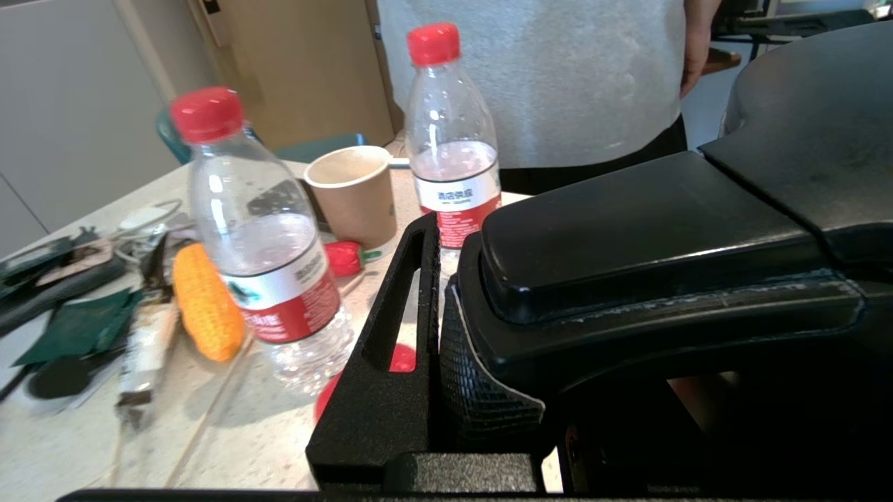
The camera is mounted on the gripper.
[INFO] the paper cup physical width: 7.3 centimetres
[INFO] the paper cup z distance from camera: 39.6 centimetres
